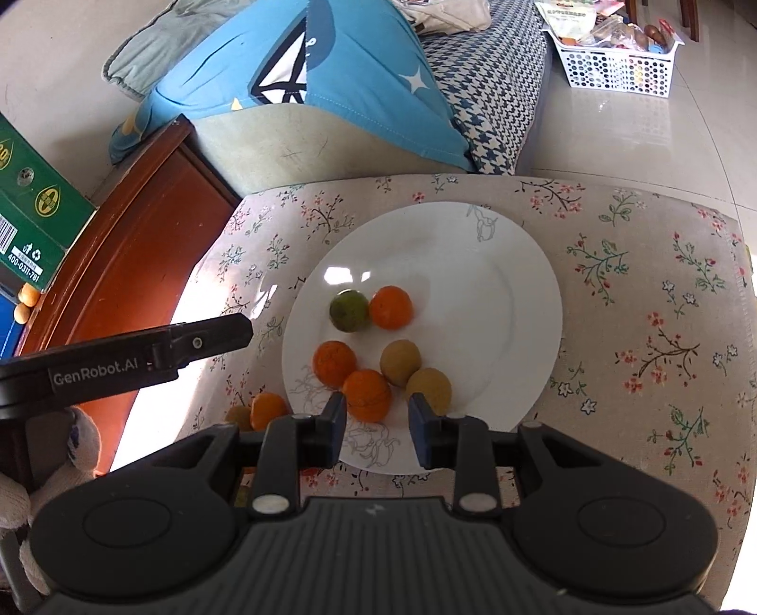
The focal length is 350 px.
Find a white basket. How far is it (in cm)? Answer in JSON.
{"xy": [590, 67], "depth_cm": 68.6}
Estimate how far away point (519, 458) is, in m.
0.08
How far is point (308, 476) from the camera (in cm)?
22.8
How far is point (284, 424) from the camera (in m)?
0.09
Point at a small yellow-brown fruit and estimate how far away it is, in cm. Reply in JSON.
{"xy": [426, 381], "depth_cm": 19.8}
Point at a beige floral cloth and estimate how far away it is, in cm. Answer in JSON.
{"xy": [653, 381], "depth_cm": 15.7}
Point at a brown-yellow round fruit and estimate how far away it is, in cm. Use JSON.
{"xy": [400, 357], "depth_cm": 21.2}
